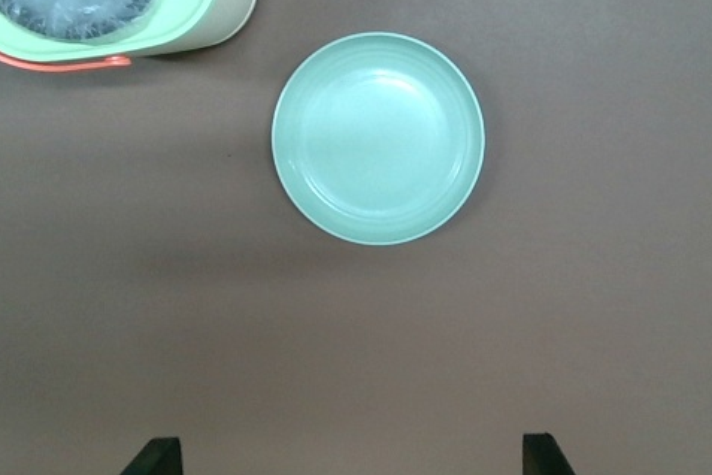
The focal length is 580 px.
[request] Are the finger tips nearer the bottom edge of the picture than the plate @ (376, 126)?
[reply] Yes
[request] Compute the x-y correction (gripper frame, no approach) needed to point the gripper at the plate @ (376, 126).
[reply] Left: 1 cm; up: 10 cm
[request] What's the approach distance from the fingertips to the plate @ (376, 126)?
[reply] About 41 cm
